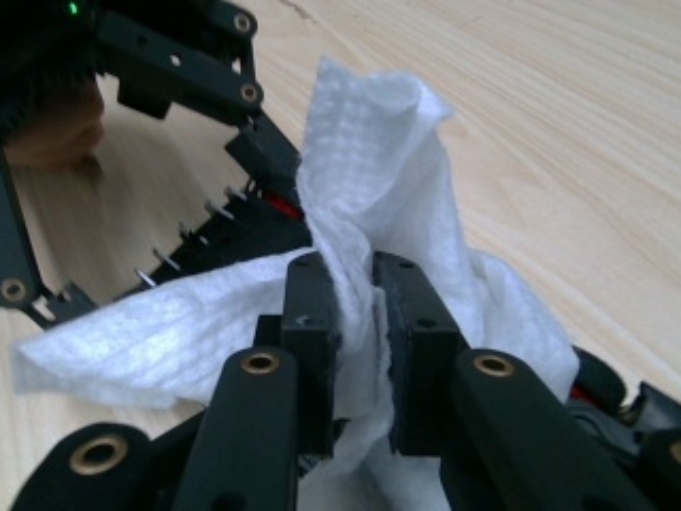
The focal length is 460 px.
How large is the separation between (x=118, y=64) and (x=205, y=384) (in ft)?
0.320

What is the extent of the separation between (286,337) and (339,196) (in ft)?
0.130

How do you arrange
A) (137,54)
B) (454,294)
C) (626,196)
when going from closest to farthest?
(454,294)
(137,54)
(626,196)

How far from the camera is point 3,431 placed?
137 mm

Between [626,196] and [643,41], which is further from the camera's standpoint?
[643,41]

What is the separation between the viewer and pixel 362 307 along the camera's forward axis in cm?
8.9

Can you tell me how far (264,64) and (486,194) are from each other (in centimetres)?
14.4

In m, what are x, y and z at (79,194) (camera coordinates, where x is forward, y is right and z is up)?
(0.198, -0.117, 0.027)

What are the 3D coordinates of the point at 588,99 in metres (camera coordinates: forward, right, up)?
(0.220, 0.113, 0.072)

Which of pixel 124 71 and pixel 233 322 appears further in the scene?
pixel 124 71

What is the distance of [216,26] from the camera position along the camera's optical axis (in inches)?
5.52

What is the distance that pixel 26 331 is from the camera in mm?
158

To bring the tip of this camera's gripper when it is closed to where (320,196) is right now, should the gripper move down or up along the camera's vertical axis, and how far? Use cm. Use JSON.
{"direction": "up", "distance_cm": 1.9}

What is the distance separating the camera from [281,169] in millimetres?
146

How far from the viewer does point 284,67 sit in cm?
25.0

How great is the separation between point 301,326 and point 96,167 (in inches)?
7.22

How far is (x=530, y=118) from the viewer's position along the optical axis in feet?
0.702

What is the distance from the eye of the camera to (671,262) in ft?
0.542

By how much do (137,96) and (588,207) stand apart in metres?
0.170

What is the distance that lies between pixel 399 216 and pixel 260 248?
0.178ft

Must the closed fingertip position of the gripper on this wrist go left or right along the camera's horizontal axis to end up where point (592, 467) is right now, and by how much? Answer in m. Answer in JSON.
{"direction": "right", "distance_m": 0.026}

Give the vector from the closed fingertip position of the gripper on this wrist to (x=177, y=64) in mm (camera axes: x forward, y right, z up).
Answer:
(17, -47, 62)

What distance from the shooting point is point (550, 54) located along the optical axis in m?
0.243

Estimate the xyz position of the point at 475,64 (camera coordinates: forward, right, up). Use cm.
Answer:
(24.1, 6.8, 9.7)

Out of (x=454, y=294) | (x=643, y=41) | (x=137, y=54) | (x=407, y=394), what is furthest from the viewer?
(x=643, y=41)

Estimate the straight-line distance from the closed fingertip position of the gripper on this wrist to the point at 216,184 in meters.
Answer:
0.108

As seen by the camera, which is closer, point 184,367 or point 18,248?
point 184,367
